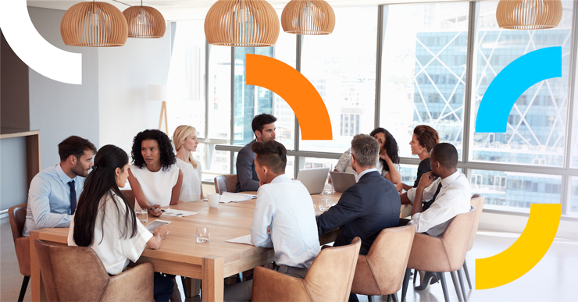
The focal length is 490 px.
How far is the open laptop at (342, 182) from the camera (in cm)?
464.1
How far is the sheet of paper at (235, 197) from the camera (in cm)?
429.1
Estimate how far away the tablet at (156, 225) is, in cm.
313.6
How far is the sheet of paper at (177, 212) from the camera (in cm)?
362.3
